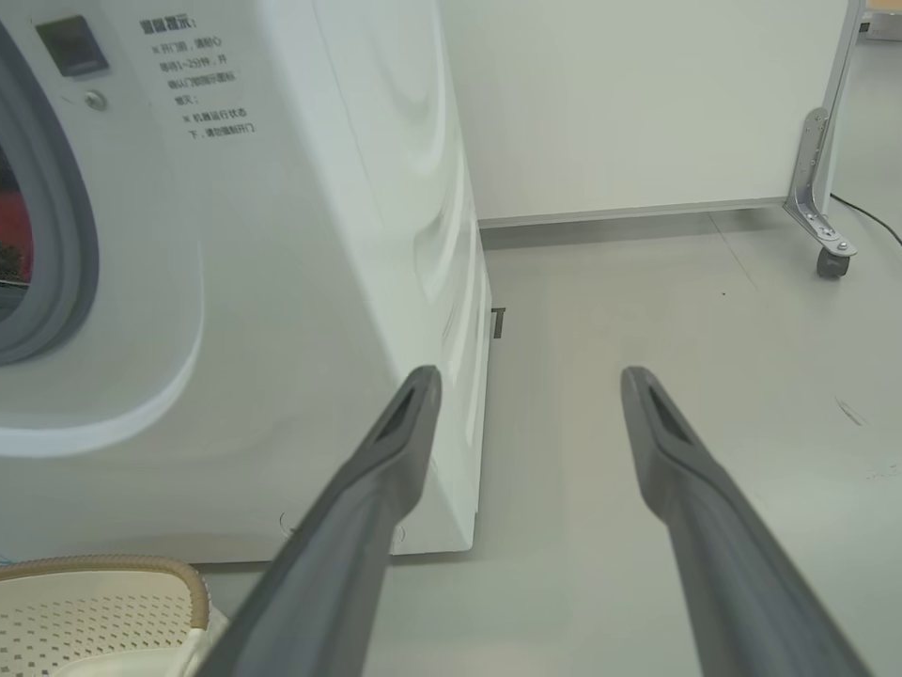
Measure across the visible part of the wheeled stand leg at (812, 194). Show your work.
Real size ~ 24.2 cm
Opposite edges: (801, 137), (830, 277)
Size in pixels = sqrt((830 - 801)**2 + (277 - 137)**2) = 143 px
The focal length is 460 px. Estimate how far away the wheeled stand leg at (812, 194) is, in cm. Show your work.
Depth = focal length * real size / size in pixels = 460 * 24.2 / 143 = 77.8 cm
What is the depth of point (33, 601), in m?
0.369
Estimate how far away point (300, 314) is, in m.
0.255
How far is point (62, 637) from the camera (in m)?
0.397
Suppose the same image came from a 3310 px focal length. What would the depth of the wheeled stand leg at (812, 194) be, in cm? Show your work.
Depth = focal length * real size / size in pixels = 3310 * 24.2 / 143 = 560.2 cm
